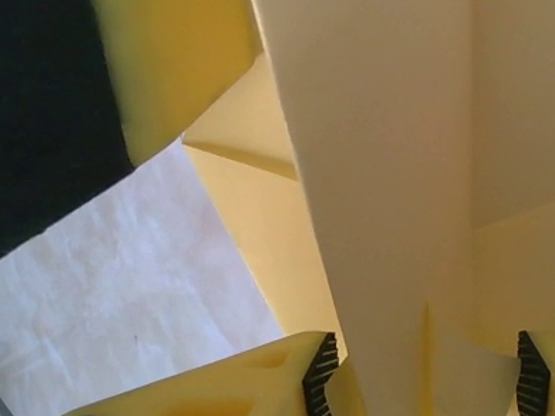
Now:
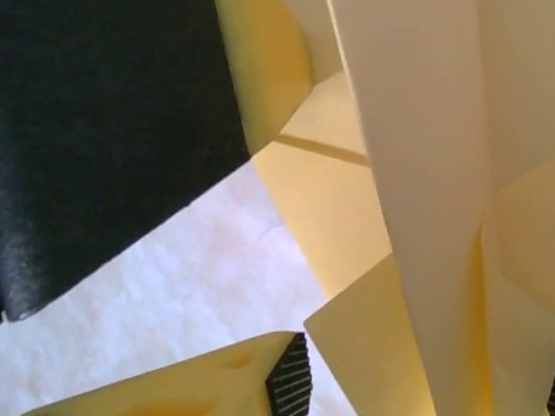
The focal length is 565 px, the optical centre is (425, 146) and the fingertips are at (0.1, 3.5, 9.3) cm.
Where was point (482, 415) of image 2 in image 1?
out of view
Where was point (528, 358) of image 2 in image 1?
[475, 404]
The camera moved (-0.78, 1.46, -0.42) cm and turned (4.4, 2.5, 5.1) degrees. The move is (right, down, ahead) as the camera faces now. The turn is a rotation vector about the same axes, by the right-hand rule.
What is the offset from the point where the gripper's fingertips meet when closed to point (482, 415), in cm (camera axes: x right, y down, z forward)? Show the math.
In image 1: out of view, so can't triangulate
Depth by eye ≈ 9.7 cm
Right of the camera = (x - centre x) × depth / focal length = (482 - 425) × 9.7 / 565 = 1.0 cm
Down from the camera = (y - centre y) × depth / focal length = (415 - 146) × 9.7 / 565 = 4.6 cm
Offset = (right, down, depth) - fingertips = (1.0, 4.6, 9.7) - (0.1, 3.5, 9.3) = (0.9, 1.1, 0.4) cm
Would closing now pinch that exact spot? maybe
